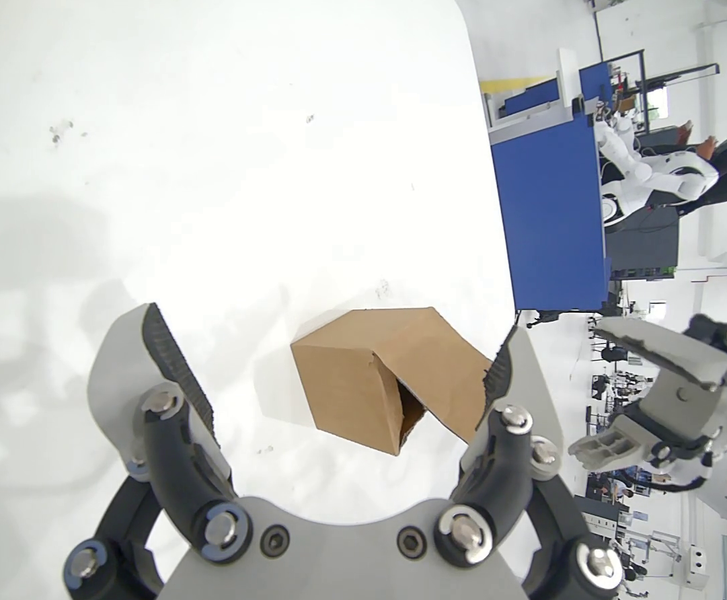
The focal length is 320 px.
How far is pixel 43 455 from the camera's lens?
5.08 inches

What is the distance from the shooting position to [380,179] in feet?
1.102

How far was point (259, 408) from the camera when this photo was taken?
22.2 centimetres

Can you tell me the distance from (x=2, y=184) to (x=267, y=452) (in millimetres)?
211

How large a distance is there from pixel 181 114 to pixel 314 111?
11.6 cm

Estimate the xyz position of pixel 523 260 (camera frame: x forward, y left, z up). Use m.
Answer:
(1.163, -0.560, 0.137)

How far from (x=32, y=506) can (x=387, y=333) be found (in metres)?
0.206

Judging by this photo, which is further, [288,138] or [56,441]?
[288,138]

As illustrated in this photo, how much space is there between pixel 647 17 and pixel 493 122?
5107 mm

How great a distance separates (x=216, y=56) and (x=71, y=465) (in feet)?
0.822

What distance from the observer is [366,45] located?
1.056 feet

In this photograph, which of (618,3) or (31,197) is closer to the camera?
(31,197)

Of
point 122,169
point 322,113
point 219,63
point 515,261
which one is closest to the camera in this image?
point 122,169

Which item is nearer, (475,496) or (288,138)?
(475,496)

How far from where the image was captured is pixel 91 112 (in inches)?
5.85

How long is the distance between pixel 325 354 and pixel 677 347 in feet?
0.636

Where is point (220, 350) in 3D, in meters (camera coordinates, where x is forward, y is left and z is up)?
(0.200, 0.092, -0.032)

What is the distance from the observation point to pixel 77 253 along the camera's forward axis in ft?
0.471

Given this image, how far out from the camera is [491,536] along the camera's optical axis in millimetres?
56

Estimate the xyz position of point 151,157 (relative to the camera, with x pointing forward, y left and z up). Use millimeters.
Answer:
(171, 117, 80)

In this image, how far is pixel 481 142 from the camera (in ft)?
1.794

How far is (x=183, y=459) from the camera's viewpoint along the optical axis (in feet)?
0.209

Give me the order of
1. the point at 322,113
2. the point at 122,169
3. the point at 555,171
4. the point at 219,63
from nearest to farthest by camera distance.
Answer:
the point at 122,169 < the point at 219,63 < the point at 322,113 < the point at 555,171
